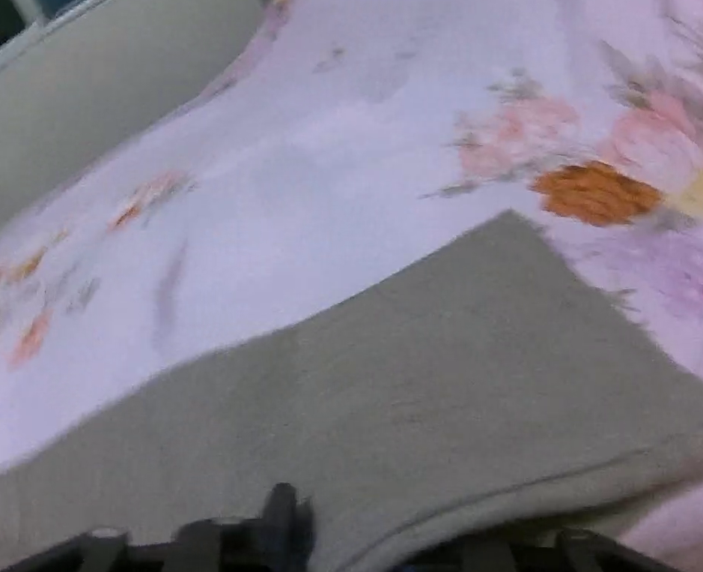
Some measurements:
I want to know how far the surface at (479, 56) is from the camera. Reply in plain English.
Its depth is about 37.7 centimetres.
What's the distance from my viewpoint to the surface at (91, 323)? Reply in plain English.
The surface at (91, 323) sits about 38.2 centimetres away.
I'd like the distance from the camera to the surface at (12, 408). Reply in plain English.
The camera is 34.0 centimetres from the surface at (12, 408).
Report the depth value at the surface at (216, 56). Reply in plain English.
Somewhere near 178.6 centimetres.
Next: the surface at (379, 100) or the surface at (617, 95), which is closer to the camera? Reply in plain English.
Going with the surface at (617, 95).
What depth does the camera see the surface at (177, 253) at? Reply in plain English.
Close to 40.4 centimetres.
